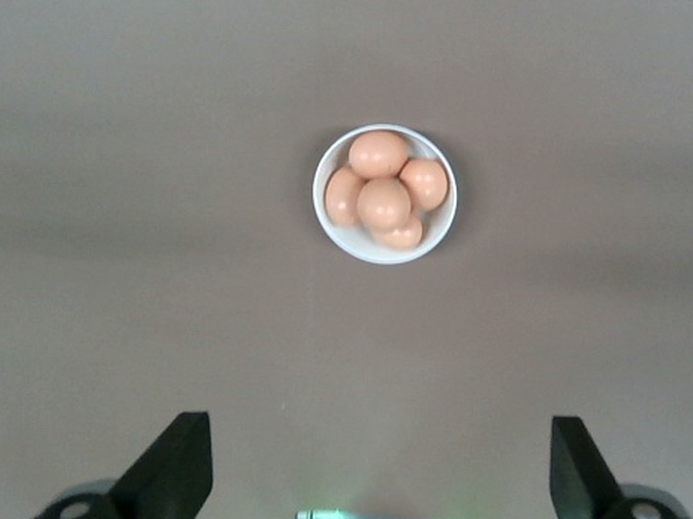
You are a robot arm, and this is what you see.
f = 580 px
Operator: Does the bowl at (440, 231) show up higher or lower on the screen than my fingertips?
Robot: The bowl at (440, 231) is higher in the picture.
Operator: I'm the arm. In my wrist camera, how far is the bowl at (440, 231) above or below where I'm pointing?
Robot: 0.4 inches up in the tool frame.
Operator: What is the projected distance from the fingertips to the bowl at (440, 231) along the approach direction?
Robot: Roughly 13.0 inches.
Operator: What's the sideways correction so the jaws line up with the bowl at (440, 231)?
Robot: For the bowl at (440, 231): 1.1 inches right.
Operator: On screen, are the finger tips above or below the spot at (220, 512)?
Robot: In the image, the finger tips are above the spot at (220, 512).
